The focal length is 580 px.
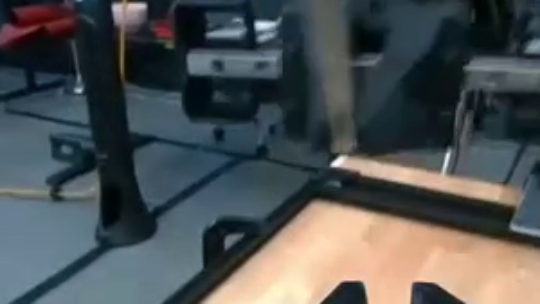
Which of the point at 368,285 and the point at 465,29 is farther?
the point at 368,285

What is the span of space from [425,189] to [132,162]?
1.783m

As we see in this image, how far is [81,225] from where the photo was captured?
2602 millimetres

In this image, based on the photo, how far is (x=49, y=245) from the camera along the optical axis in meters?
2.439

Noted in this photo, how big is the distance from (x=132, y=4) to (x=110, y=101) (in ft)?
1.531

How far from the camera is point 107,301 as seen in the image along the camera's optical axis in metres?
2.079

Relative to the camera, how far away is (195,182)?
302.7 centimetres

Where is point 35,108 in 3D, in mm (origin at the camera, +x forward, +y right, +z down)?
(4053, -1555, -275)

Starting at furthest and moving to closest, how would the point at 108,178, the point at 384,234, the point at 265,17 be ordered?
the point at 108,178 > the point at 384,234 > the point at 265,17

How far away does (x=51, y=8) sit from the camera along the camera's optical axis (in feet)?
8.643

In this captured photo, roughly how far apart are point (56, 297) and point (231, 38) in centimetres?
207.4

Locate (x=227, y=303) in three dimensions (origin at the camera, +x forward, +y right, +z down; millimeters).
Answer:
(622, -45, 164)

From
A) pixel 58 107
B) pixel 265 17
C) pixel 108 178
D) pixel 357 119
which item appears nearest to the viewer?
pixel 357 119

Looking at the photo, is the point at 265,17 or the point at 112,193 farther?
the point at 112,193

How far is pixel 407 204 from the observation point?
2.671ft

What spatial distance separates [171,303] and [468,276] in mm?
340

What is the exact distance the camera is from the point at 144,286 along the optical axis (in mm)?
2158

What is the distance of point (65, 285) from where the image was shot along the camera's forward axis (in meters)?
2.183

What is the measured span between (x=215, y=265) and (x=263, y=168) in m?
2.518

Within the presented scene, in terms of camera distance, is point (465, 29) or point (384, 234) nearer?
point (465, 29)

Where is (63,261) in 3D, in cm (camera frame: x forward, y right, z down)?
(231.6, -80.3, 43.5)

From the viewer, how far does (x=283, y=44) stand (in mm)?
242

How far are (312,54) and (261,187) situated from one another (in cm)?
275.6
